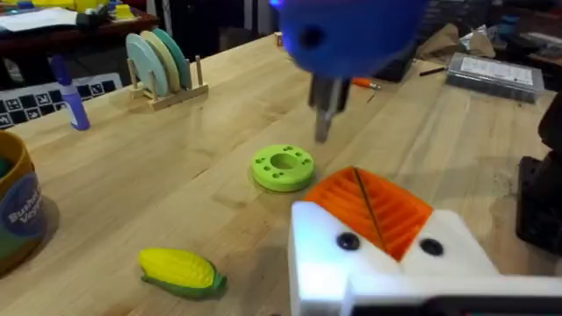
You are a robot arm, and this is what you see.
[request] which one closer to camera, the bucket near <13, 211> or the surface at <536, 228>? Tell me briefly.
[reply] Going with the bucket near <13, 211>.
[request] Please report the distance between the lens and the blue marker near <75, 105>. Roughly is fine. Tell me briefly.
[reply] It's 501 mm away.
[request] Which sits further from the lens, the surface at <158, 203> or the surface at <120, 156>? Tell me briefly.
[reply] Looks like the surface at <120, 156>.
[request] Which is further off, the surface at <155, 192> or the surface at <130, 297>? Tell me briefly.
[reply] The farther one is the surface at <155, 192>.
[request] Tell me which of the surface at <188, 145> and the surface at <168, 249> sits nearer to the lens. Tell me briefly.
[reply] The nearer one is the surface at <168, 249>.
